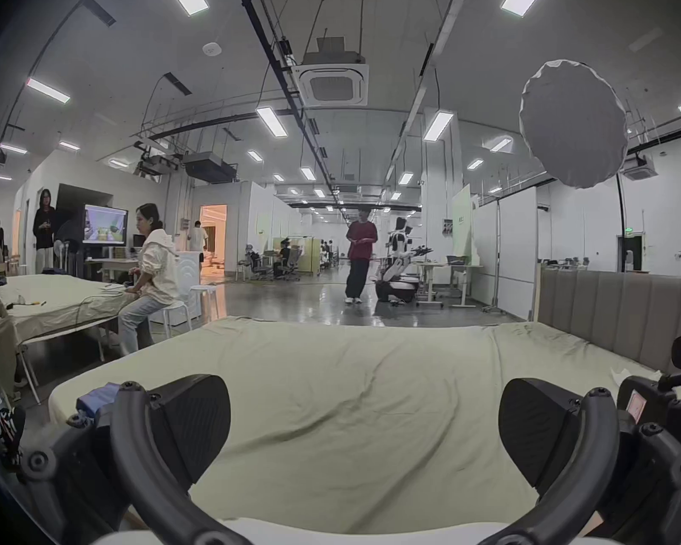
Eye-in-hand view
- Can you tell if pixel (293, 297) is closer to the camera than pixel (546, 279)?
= No.
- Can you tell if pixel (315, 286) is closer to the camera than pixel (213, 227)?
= Yes.
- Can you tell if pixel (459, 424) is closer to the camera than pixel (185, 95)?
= Yes.
